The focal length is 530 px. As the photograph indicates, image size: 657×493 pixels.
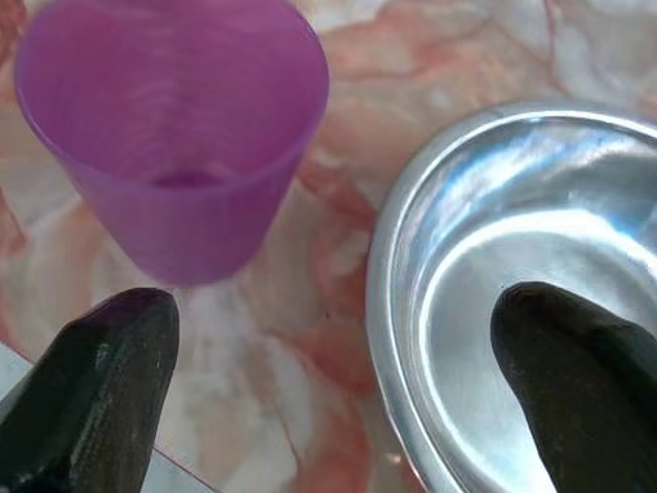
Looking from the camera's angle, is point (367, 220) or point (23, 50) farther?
point (367, 220)

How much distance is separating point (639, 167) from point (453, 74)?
97 millimetres

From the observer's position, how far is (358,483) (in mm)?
165

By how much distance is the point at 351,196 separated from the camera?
8.35 inches

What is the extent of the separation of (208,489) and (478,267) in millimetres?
124

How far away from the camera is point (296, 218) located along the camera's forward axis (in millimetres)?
203

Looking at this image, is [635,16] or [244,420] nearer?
[244,420]

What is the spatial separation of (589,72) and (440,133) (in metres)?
0.142

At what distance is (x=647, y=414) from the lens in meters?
0.064

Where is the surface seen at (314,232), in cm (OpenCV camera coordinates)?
(-0.6, -0.5, 20.2)

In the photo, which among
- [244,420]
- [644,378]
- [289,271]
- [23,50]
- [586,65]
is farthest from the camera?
[586,65]

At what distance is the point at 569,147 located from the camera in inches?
7.68

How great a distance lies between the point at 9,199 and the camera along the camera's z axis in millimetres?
185

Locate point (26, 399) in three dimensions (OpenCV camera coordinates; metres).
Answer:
(-0.035, 0.018, 0.059)

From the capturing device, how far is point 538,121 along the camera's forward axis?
0.617ft

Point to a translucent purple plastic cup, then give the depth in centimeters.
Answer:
(169, 111), 18.0 centimeters

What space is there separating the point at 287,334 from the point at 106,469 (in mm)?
120

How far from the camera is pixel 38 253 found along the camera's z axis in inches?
6.99
